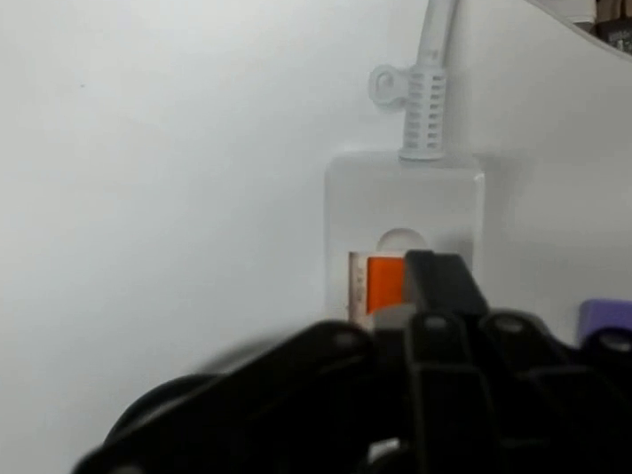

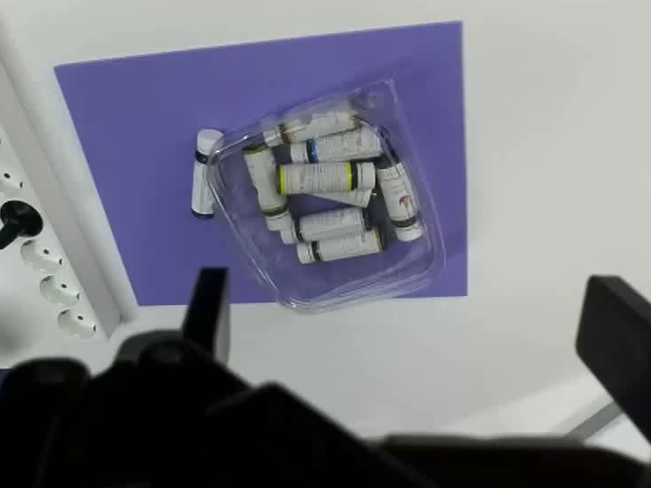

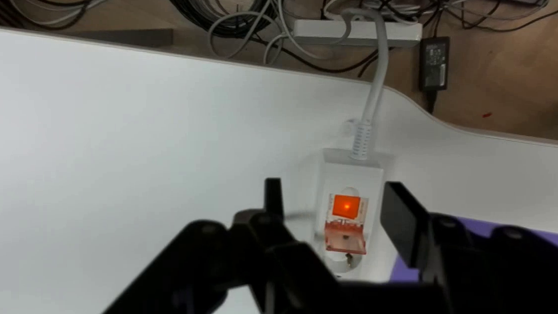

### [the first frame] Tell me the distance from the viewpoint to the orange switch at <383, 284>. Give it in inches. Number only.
8

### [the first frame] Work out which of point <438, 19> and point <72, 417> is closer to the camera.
point <438, 19>

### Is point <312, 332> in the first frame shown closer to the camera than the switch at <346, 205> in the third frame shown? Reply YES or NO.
YES

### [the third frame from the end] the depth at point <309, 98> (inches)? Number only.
9

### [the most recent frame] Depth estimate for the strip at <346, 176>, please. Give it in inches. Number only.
12

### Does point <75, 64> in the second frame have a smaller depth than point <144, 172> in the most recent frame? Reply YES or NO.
NO

